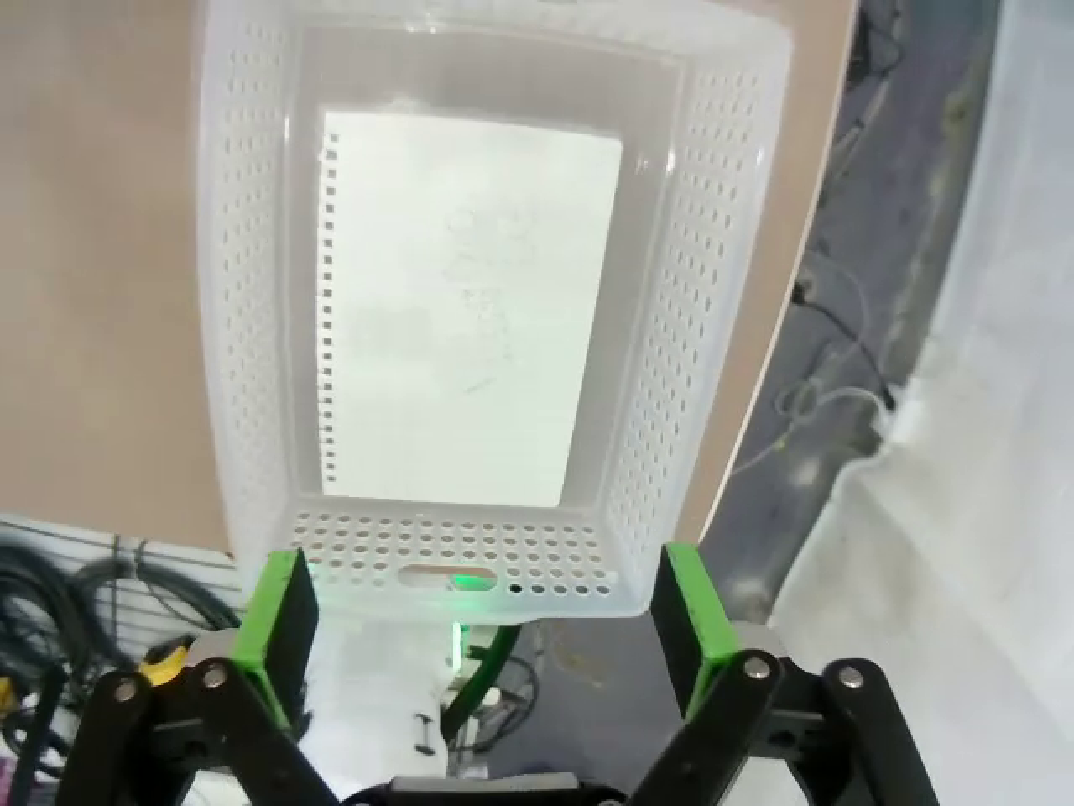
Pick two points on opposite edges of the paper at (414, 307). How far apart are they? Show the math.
True size ≈ 13.9 cm
Endpoints: (319, 301), (592, 319)
Apparent size = √((592 - 319)² + (319 - 301)²) = 274 px
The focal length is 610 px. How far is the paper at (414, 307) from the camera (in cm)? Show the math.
Depth = focal length · true size / apparent size = 610 · 13.9 / 274 = 30.9 cm
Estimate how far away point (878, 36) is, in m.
1.005
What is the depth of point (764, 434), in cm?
143.0
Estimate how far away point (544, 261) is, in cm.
29.5
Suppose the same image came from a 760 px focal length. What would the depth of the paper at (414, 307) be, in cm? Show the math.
Depth = focal length · true size / apparent size = 760 · 13.9 / 274 = 38.6 cm
